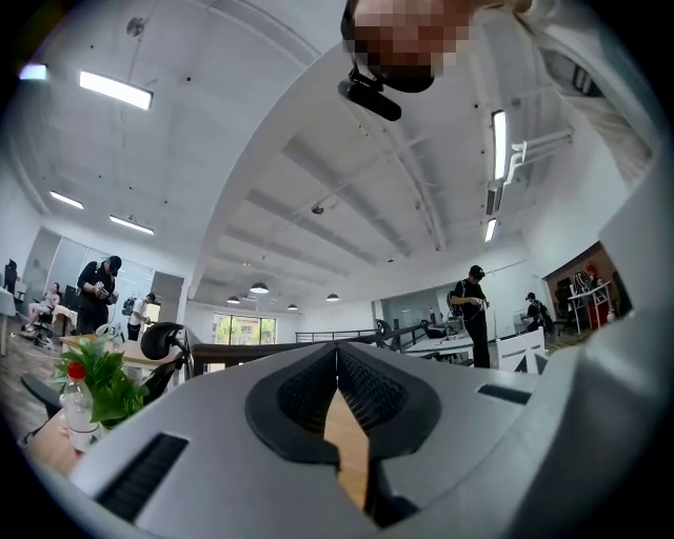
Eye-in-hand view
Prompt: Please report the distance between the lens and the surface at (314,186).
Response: 3.02 m

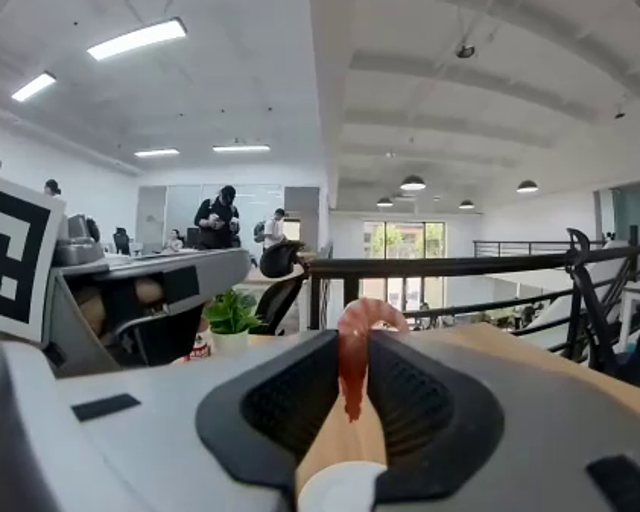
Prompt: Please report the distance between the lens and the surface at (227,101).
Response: 3.86 m

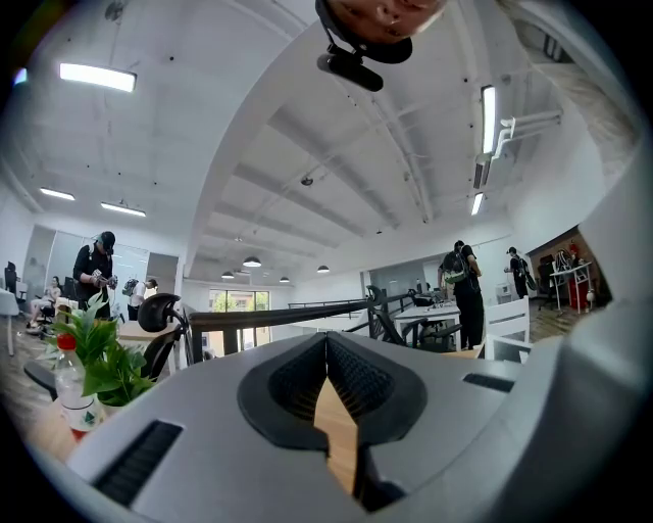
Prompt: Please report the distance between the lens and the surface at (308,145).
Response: 2.35 m

